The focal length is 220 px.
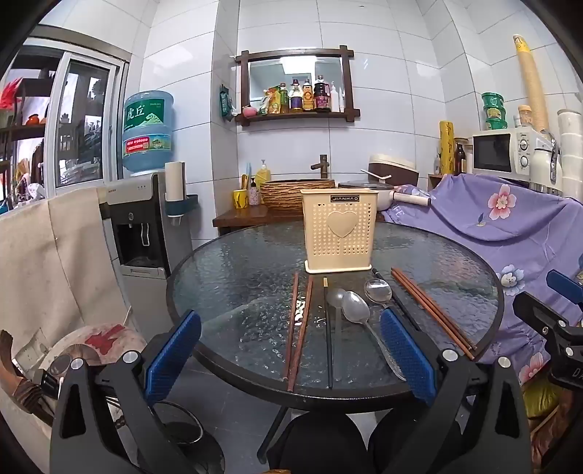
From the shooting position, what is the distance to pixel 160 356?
0.067m

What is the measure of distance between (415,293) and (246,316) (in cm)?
26.8

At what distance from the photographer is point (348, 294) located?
0.308m

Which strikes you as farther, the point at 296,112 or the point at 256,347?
the point at 296,112

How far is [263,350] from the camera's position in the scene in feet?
0.790

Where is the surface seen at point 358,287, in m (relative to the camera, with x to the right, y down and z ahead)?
(0.117, 0.072, 0.370)

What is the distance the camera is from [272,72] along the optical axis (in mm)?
1149

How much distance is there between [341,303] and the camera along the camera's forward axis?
0.306 metres

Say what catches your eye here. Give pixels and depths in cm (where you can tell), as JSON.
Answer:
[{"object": "brown handle", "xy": [432, 313], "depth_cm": 26.5}, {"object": "round glass table", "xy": [233, 276]}, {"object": "water dispenser", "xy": [142, 218]}, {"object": "steel spoon", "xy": [358, 310], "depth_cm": 28.1}, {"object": "black chopstick", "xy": [328, 328], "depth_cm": 27.2}, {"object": "cream perforated utensil holder", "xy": [338, 231], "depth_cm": 40.2}]

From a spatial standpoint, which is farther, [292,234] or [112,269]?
[112,269]

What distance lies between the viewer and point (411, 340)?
0.077 metres

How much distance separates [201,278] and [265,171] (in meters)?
1.016

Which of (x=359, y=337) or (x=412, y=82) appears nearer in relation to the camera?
(x=359, y=337)

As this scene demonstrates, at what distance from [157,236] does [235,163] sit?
0.713 metres

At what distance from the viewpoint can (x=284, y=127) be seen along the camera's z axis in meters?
1.267

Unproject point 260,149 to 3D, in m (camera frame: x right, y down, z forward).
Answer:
(-0.196, -0.608, 1.323)

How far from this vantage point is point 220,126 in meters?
1.037

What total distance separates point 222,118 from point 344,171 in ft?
2.632
